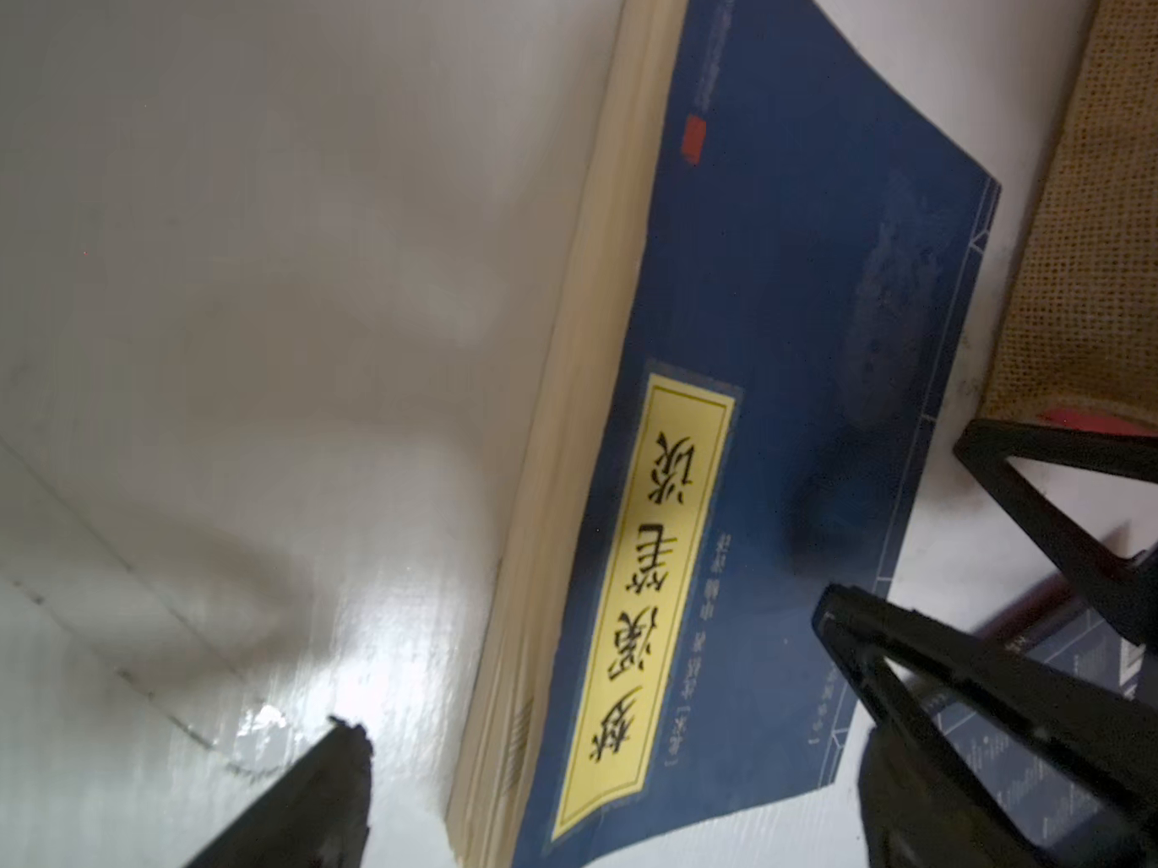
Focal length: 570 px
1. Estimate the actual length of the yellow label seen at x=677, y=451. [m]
0.105 metres.
